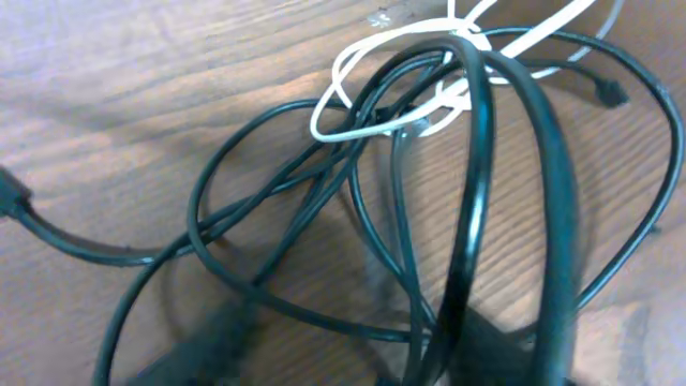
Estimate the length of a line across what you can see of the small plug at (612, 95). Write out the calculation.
Physical span ≈ 2.1 cm
Opposite edges: (599, 79), (620, 104)
Span in the image = √((620 − 599)² + (104 − 79)²) = 33 px
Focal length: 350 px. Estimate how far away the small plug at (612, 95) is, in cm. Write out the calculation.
Distance = focal length × physical span ÷ span in the image = 350 × 2.1 ÷ 33 = 22.3 cm
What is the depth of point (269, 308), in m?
0.15
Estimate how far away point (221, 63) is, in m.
0.21
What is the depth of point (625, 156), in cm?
20.6
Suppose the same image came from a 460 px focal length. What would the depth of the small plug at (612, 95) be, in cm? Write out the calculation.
Distance = focal length × physical span ÷ span in the image = 460 × 2.1 ÷ 33 = 29.3 cm
